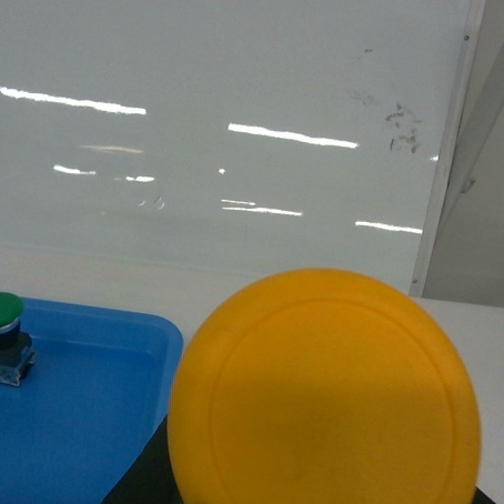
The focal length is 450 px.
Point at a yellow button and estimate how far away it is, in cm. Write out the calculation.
Pixel: (323, 406)
Edge pixels: (171, 400), (476, 400)
Size in the image = 476 - 171 = 305 px
Real size ≈ 4.5 cm
Depth = focal length · real size / size in the image = 450 · 4.5 / 305 = 6.6 cm
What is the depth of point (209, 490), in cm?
6.1
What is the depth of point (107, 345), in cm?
43.0
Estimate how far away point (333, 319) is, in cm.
6.8
